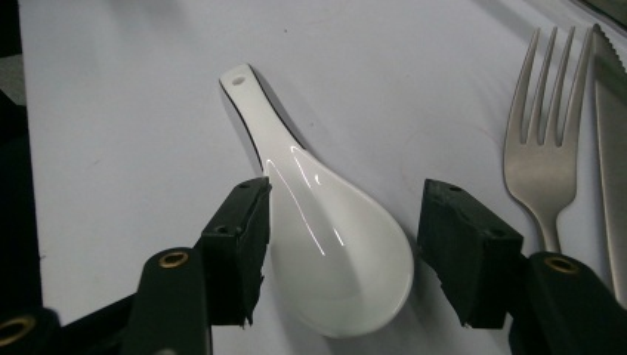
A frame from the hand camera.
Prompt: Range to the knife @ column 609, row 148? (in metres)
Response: 0.113

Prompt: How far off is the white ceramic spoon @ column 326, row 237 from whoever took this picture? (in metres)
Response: 0.094

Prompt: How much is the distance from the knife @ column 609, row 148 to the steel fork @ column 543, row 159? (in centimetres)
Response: 2.2

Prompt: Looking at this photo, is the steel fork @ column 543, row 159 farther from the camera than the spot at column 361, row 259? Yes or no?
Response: yes

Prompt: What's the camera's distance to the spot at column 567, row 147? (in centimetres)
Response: 11.7

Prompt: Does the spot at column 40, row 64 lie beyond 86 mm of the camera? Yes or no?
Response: yes

